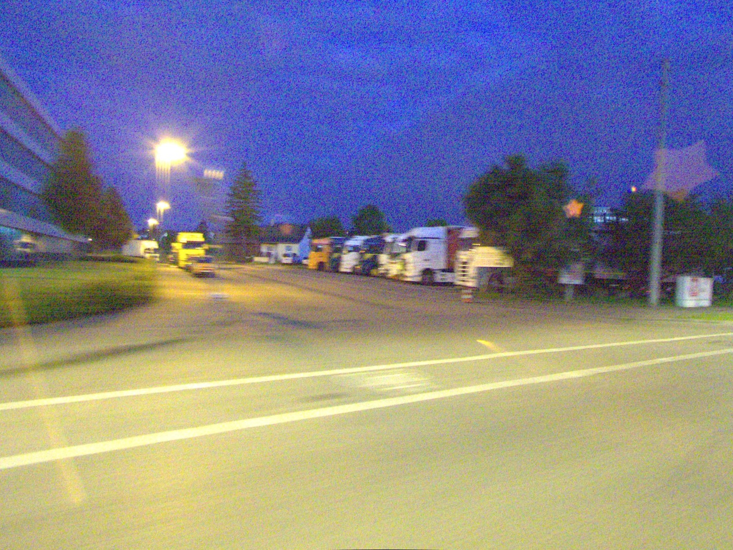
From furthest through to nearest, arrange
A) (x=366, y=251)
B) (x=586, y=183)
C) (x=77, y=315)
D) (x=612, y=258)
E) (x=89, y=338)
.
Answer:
1. (x=366, y=251)
2. (x=612, y=258)
3. (x=586, y=183)
4. (x=77, y=315)
5. (x=89, y=338)

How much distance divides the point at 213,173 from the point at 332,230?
146ft

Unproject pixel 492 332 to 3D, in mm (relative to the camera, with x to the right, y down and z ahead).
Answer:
(3196, 1414, 11269)

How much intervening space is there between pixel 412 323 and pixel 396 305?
4.56 meters

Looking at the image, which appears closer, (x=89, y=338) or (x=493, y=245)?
(x=89, y=338)

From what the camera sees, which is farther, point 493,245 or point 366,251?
point 366,251

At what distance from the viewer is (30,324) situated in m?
9.21

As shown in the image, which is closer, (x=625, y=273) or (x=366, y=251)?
(x=625, y=273)

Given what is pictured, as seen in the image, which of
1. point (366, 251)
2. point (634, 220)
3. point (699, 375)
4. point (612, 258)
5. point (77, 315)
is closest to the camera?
point (699, 375)

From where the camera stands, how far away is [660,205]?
65.9ft

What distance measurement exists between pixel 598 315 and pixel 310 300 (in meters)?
10.9

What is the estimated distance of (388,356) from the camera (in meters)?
8.07

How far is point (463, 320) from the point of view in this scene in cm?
1358

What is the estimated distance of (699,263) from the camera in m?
24.7

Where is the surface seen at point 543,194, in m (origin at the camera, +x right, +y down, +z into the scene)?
(7.73, -3.37, 19.29)

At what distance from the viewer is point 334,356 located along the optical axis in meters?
7.89

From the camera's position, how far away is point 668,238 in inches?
907

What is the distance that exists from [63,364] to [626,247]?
89.8 ft

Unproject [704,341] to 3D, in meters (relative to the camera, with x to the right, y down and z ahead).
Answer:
(7.95, 1.51, 10.18)

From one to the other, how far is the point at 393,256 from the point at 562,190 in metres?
16.3

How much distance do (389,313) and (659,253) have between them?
14069mm

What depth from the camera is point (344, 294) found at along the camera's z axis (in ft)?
68.5

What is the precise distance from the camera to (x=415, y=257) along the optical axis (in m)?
30.4
